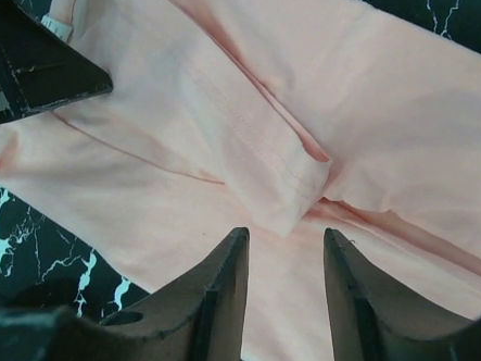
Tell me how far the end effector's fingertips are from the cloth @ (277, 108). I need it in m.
0.122 meters

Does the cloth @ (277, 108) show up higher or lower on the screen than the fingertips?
higher

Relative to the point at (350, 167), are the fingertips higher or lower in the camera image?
lower

